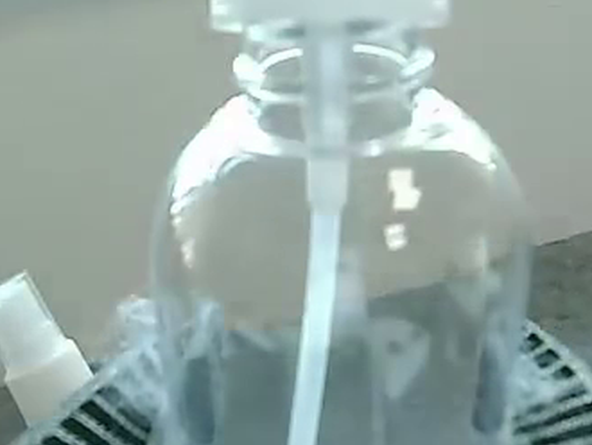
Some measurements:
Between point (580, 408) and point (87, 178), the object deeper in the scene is point (87, 178).
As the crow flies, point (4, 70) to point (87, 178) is 7.2 centimeters.
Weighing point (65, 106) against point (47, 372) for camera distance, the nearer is point (47, 372).
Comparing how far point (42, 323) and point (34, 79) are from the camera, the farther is point (34, 79).
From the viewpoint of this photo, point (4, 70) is 42.0 centimeters away.
